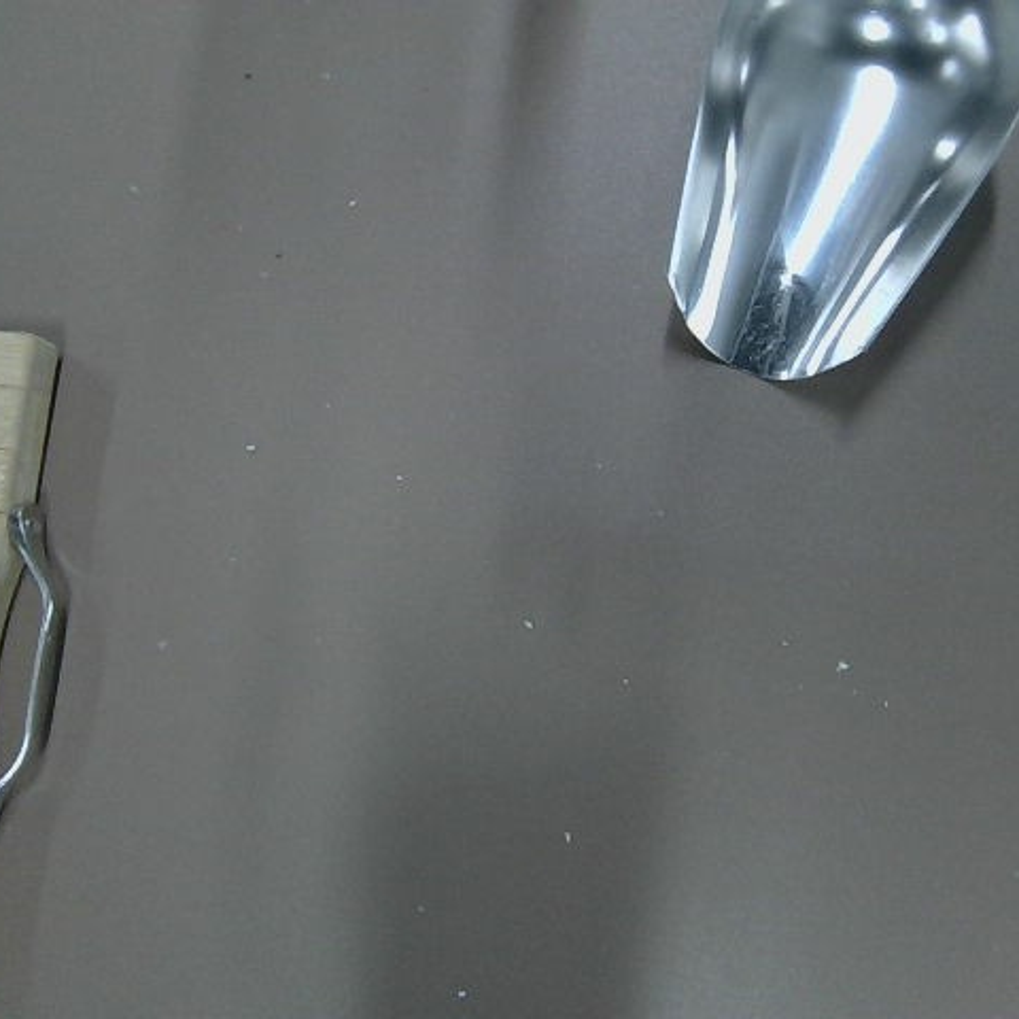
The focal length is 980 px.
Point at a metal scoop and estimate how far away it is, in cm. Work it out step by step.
Position in the image: (856, 173)
Opposite edges: (690, 145), (966, 203)
Apparent size = sqrt((966 - 690)^2 + (203 - 145)^2) = 282 px
Actual size: about 8.8 cm
Distance = focal length * actual size / apparent size = 980 * 8.8 / 282 = 30.6 cm
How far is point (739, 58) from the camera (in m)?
0.313
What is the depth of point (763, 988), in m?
0.306
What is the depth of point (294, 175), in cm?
36.3
